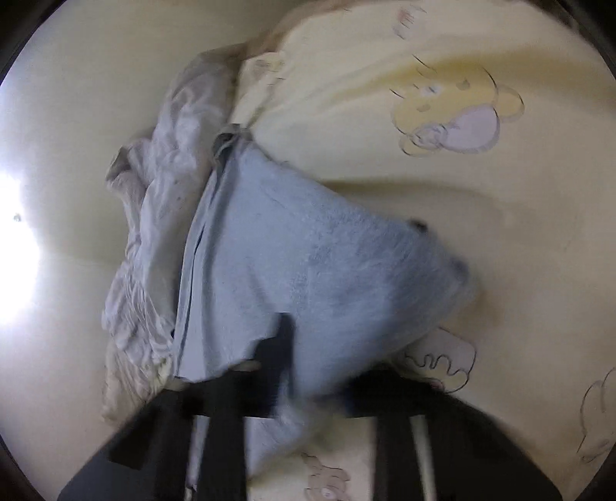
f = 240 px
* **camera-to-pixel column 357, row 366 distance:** 0.077 m.
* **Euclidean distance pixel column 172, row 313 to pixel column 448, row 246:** 0.463 m.
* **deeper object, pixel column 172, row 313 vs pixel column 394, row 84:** Pixel column 172, row 313.
